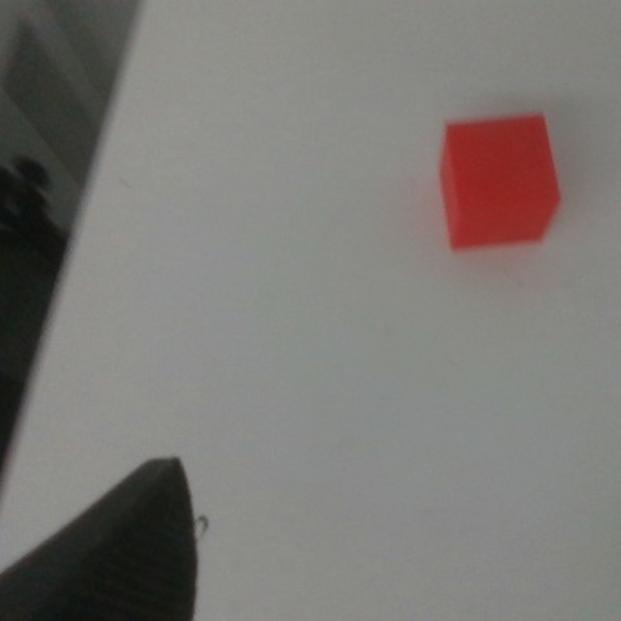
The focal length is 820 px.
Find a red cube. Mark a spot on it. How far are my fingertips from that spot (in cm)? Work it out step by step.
Where the fingertips would meet: pixel (449, 509), depth ≈ 11.9 cm
Red cube: pixel (499, 181), depth ≈ 38.5 cm
Ahead = object depth - fingertip depth = 38.5 - 11.9 = 26.6 cm
Right of the fingertips ≈ 3.2 cm
Down from the fingertips ≈ -8.5 cm
Distance = √(ahead² + right² + down²) = √(26.6² + 3.2² + (-8.5)²) = 28.1 cm
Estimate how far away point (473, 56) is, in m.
0.478
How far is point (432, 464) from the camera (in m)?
0.390
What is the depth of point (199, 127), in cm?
45.4
